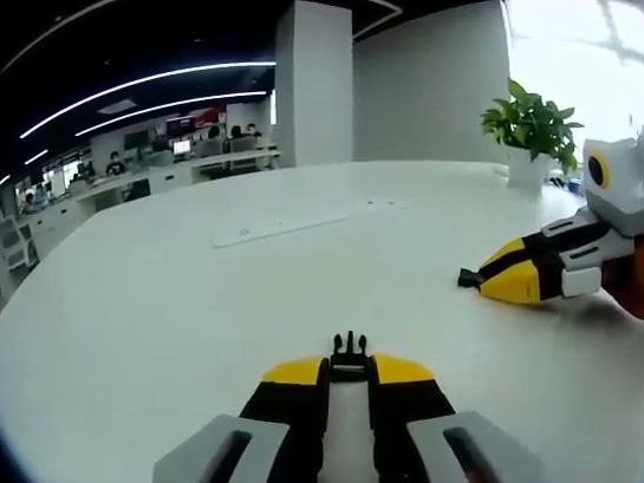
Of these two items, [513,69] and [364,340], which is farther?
[513,69]

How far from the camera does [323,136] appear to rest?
256.0 cm

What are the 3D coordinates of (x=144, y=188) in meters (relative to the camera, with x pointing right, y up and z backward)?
(-1.450, 0.419, -1.620)

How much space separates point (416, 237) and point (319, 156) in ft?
8.317

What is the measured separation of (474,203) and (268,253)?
1.208ft

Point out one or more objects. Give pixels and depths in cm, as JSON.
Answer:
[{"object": "white table", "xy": [164, 299], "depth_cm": 17.8}]

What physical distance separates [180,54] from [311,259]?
16.024 ft

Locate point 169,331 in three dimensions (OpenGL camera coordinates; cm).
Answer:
(-10.8, -6.3, -14.4)

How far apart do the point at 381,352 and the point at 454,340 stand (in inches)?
1.84

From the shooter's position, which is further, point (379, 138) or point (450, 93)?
point (379, 138)

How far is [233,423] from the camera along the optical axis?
0.054 metres

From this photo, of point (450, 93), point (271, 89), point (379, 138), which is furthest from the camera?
point (271, 89)

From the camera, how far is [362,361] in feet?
0.368

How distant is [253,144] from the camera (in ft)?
9.058

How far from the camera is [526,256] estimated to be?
0.146 meters

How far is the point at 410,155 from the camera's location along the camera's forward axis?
2.791 meters

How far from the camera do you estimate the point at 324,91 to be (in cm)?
238.7

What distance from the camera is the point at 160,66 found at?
9.900 feet
